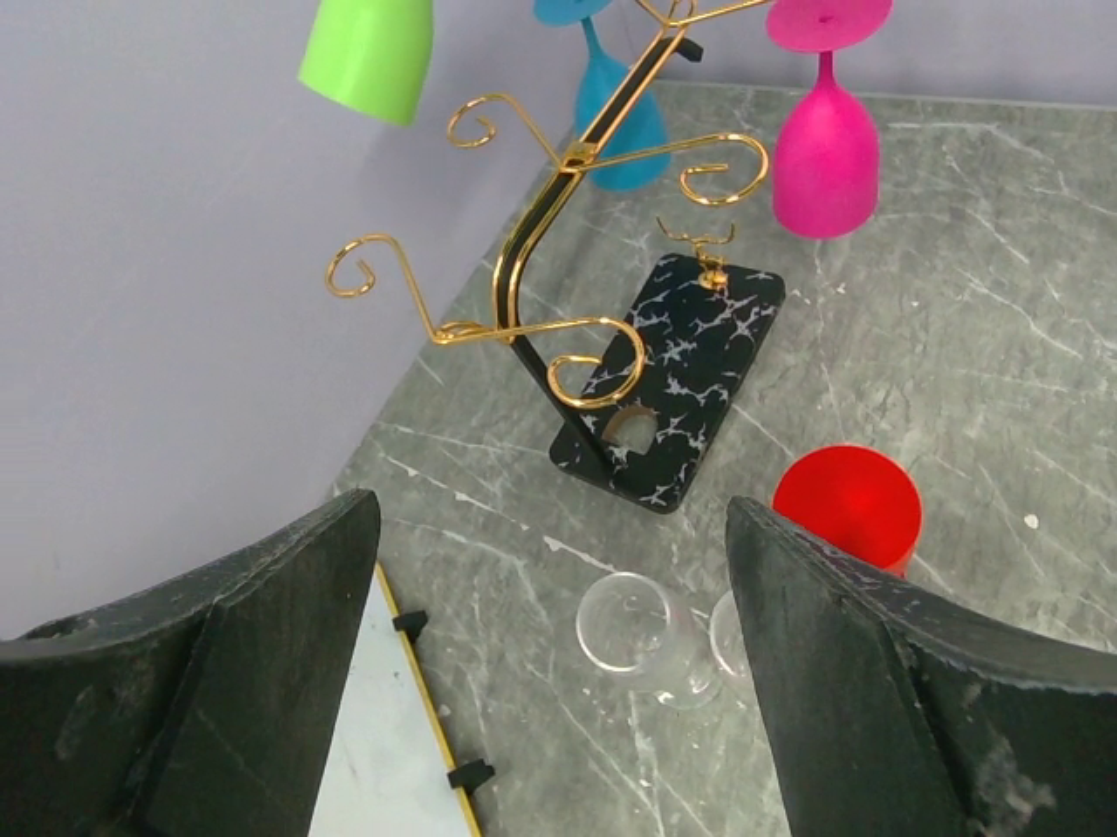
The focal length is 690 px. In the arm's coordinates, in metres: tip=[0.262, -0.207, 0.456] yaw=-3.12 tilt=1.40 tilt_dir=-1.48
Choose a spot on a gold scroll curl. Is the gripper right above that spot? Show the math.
Gold scroll curl: at (451, 332)
Going straight down, the gripper lands at: (775, 726)
Offset right in the image ≈ -0.145 m
Offset up in the image ≈ 0.211 m
Image right, in the arm's axes = (cos(yaw), sin(yaw)) = (cos(-3.12), sin(-3.12)) = (-1.000, -0.022)
Image up, in the arm's axes = (-sin(yaw), cos(yaw)) = (0.022, -1.000)
Move = offset right × image right + offset up × image up = -0.145 × (-1.000, -0.022) + 0.211 × (0.022, -1.000) = (0.150, -0.208) m
Goal = tip + move = (0.262, -0.207) + (0.150, -0.208) = (0.412, -0.415) m
Length of the move = √(0.150² + (-0.208)²) = 0.256 m
Lined up (within 0.02 m)? 0.256 ≥ 0.02, so no
